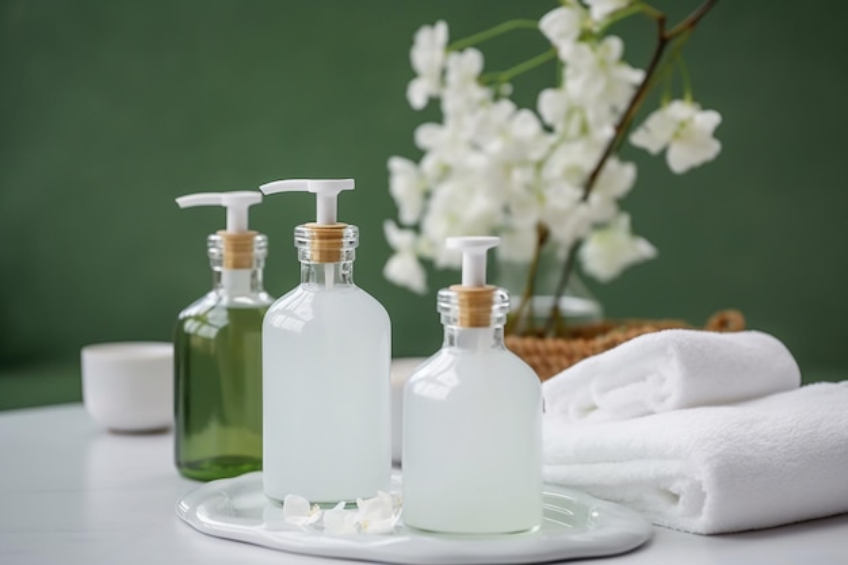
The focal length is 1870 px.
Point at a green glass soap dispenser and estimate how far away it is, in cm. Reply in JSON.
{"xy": [222, 351], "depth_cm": 121.4}
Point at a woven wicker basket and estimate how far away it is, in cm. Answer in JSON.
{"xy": [602, 340], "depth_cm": 133.3}
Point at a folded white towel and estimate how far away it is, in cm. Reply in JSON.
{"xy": [671, 375], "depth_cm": 112.6}
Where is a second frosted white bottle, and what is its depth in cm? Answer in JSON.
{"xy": [325, 369], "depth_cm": 107.2}
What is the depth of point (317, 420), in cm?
107.2
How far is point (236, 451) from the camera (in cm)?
121.8
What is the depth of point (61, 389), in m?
1.898
